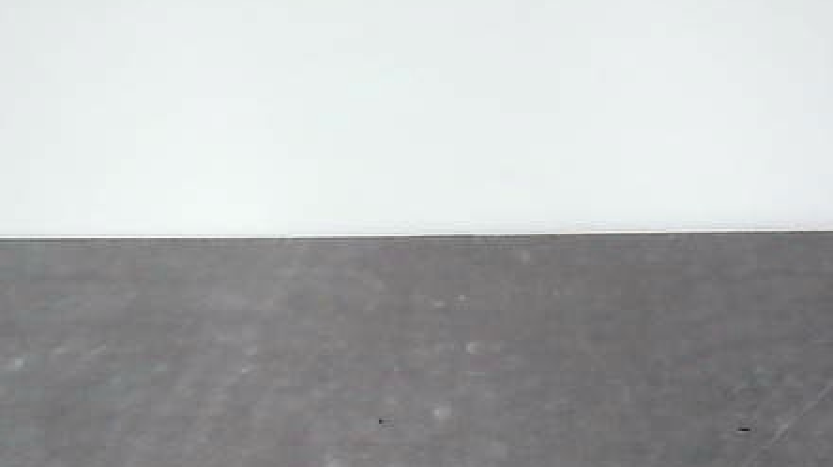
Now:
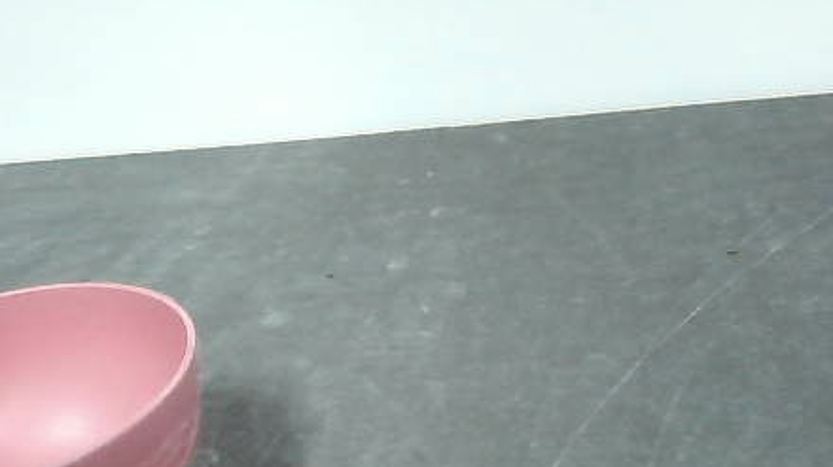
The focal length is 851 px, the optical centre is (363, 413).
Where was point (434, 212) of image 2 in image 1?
[470, 348]
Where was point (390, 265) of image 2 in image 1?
[436, 413]
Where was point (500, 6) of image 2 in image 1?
[531, 133]
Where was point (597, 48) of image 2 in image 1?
[617, 175]
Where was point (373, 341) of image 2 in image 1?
out of view
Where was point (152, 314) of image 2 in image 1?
out of view
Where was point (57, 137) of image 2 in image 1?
[98, 218]
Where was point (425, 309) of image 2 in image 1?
out of view
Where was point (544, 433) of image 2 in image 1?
out of view
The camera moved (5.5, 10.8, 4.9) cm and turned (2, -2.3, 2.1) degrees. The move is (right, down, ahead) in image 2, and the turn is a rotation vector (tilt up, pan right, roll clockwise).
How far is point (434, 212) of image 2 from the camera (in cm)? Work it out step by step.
Same point in image 1: (470, 348)
Lens distortion: small
Without the rotation = (470, 348) rotated by (-2, 2.3, -2.1) degrees = (503, 373)
Shift in y = 373 - 212 = 161 px
Pixels from centre = 373 - 413 = -40 px
Depth = (focal length × move down - pixels from centre × move ahead) / shift = (851 × 10.8 - (-40) × 4.9) / 161 = (9190.8 - (-196)) / 161 = 9386.8 / 161 = 58.3 cm
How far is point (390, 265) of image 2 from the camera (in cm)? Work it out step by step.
Same point in image 1: (436, 413)
Lens distortion: small
Without the rotation = (436, 413) rotated by (-2, 2.3, -2.1) degrees = (471, 439)
Shift in y = 439 - 265 = 174 px
Pixels from centre = 439 - 413 = 26 px
Depth = (focal length × move down - pixels from centre × move ahead) / shift = (851 × 10.8 - 26 × 4.9) / 174 = (9190.8 - 127.4) / 174 = 9063.4 / 174 = 52.1 cm
